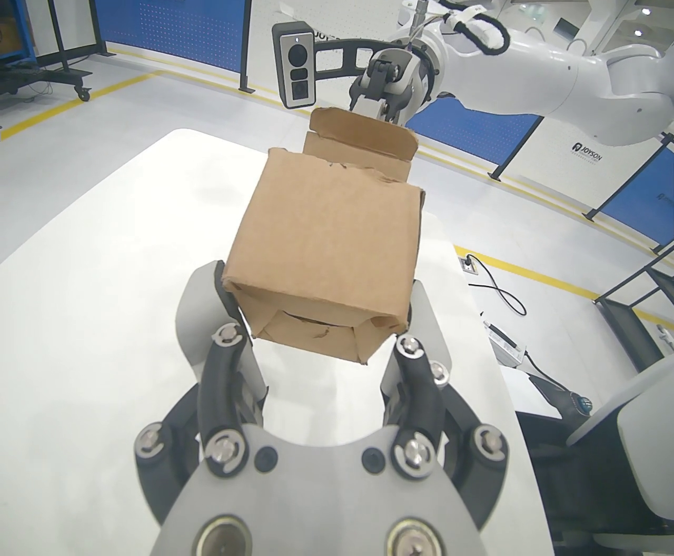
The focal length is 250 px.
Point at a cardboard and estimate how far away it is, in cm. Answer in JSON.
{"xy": [319, 271], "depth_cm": 8.7}
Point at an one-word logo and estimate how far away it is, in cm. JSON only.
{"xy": [586, 153], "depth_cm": 252.4}
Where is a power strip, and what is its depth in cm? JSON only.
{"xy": [508, 354], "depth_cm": 110.4}
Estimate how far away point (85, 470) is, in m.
0.16
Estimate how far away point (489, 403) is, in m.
0.30
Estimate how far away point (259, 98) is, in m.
2.50
